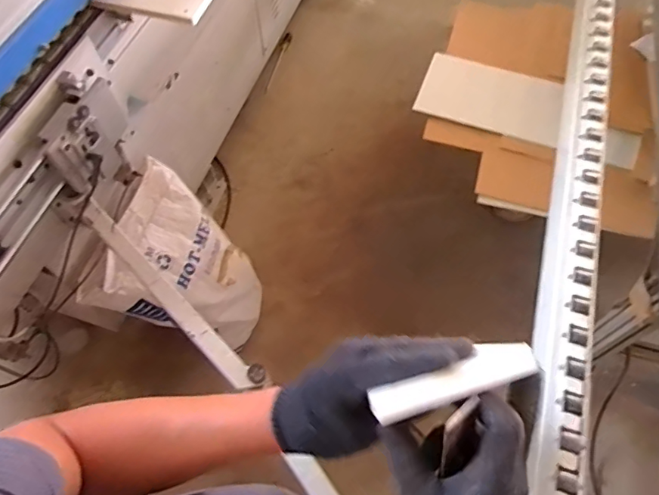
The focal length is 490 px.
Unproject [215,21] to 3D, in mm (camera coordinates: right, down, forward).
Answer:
(-370, -734, 1609)

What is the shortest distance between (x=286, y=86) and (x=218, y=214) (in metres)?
0.701

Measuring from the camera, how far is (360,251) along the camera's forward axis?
1.889m

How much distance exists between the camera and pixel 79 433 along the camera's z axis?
0.438 meters

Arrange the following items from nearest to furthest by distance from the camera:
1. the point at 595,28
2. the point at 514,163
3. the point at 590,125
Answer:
the point at 590,125 < the point at 595,28 < the point at 514,163

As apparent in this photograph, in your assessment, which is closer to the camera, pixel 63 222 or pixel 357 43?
pixel 63 222

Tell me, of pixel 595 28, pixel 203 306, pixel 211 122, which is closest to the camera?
pixel 595 28

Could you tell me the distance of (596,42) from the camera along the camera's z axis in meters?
1.047

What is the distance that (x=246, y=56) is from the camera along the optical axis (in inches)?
74.56

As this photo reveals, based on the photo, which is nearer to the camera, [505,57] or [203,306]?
[203,306]

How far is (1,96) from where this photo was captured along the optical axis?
984mm

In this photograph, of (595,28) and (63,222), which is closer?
(595,28)

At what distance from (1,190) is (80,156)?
16.4cm

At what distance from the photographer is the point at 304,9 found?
2.383 m

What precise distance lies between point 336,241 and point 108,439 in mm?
1498

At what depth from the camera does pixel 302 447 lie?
41.8 cm

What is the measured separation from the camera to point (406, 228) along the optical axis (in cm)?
188.3

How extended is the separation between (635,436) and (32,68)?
6.158 feet

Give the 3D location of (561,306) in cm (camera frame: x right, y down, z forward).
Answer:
(35.6, 9.0, 76.0)

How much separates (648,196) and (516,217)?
15.96 inches

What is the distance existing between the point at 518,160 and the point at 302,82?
106.5 centimetres

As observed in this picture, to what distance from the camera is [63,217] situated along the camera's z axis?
1.196 m

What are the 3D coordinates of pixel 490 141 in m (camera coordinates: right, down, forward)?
(0.550, -0.362, 1.684)
